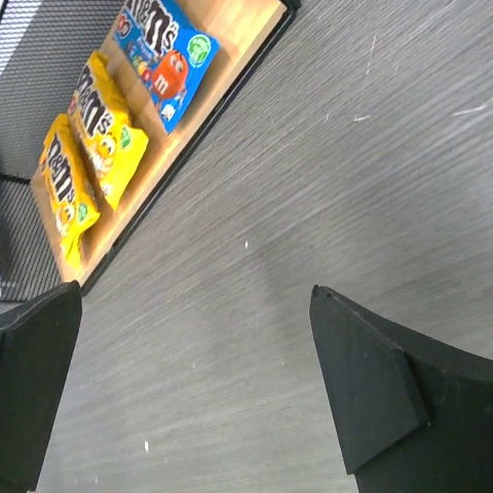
distance from fingertips to the yellow candy bag at (114,146)? Report lengths in cm. No need to be exact. Digits only.

18

distance from fingertips to the blue candy bag at (169,53)? Report lengths in cm. No need to be exact. Digits only.

18

